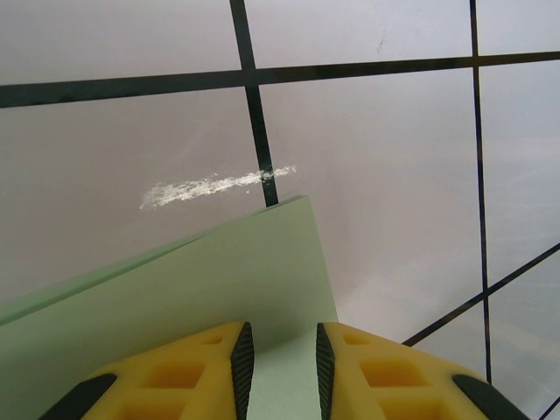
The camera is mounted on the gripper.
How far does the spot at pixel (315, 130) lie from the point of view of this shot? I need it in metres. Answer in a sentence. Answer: Measured from the camera, the spot at pixel (315, 130) is 0.100 metres away.
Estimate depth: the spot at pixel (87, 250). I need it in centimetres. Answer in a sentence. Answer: The spot at pixel (87, 250) appears at a camera distance of 7.3 centimetres.
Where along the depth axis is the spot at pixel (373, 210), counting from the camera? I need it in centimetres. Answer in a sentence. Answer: From the viewpoint of this photo, the spot at pixel (373, 210) is 11.4 centimetres away.
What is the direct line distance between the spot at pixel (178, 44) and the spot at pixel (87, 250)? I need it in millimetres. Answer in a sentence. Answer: Between the spot at pixel (178, 44) and the spot at pixel (87, 250), the distance is 50 millimetres.
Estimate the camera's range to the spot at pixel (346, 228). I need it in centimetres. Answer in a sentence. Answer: Measured from the camera, the spot at pixel (346, 228) is 10.9 centimetres away.
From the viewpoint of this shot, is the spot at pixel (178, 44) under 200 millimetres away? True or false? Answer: True.
